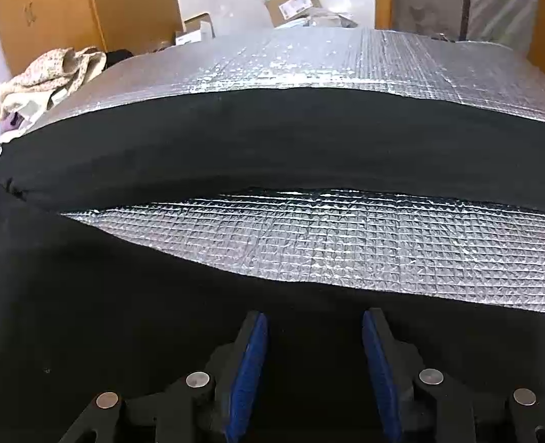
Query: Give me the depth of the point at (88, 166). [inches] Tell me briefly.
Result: The distance from the camera to the point at (88, 166) is 9.8 in.
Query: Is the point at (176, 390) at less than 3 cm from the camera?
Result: no
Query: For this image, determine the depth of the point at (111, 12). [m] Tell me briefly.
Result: From where the picture was taken, the point at (111, 12) is about 0.913 m away.
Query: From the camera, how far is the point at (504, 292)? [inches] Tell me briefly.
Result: The camera sees the point at (504, 292) at a depth of 4.5 in.
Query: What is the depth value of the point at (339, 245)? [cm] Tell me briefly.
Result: The z-distance from the camera to the point at (339, 245) is 15.2 cm.
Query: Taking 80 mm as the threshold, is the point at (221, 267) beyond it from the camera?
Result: yes
